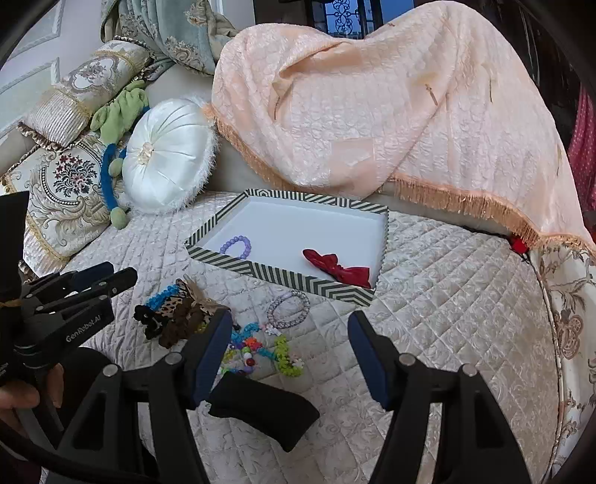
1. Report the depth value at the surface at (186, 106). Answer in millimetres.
499 millimetres.
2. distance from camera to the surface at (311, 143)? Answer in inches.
18.8 inches.
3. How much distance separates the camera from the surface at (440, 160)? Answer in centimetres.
35.3 centimetres.
